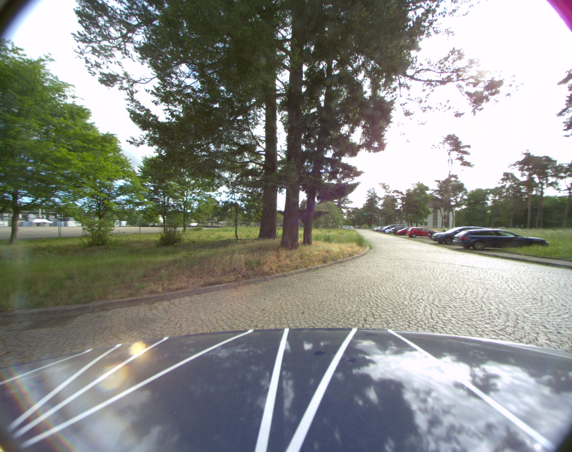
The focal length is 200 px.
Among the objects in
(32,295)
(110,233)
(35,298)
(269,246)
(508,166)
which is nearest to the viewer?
(35,298)

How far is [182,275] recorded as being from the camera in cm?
580

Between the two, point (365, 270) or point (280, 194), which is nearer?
point (280, 194)

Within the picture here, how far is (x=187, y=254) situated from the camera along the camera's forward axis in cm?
934

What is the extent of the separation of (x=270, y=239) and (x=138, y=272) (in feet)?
22.2

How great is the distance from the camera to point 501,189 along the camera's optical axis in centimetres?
7406

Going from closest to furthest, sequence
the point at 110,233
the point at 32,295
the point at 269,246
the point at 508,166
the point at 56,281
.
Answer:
the point at 32,295 → the point at 56,281 → the point at 269,246 → the point at 110,233 → the point at 508,166

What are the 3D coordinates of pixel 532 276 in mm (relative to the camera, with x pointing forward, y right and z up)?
(7055, 8633, -1679)

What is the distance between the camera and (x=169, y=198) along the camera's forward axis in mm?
24785

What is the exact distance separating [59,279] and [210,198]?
2525 centimetres

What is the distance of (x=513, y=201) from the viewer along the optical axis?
68.1 meters

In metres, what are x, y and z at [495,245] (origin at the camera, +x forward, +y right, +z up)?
(13.41, 13.87, -1.13)

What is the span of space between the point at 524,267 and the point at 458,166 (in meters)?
46.5

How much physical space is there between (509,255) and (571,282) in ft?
23.3

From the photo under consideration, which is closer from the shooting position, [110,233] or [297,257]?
[297,257]

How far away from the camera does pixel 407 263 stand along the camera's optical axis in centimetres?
917

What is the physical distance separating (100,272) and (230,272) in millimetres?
3848

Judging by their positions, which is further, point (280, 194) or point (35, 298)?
point (280, 194)

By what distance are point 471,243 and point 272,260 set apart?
14729 millimetres

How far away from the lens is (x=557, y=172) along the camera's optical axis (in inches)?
1844

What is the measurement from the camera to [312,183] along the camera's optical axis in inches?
353

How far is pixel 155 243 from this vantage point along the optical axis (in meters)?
10.6

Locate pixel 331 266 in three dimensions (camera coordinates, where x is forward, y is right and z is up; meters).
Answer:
(8.26, 1.81, -1.56)
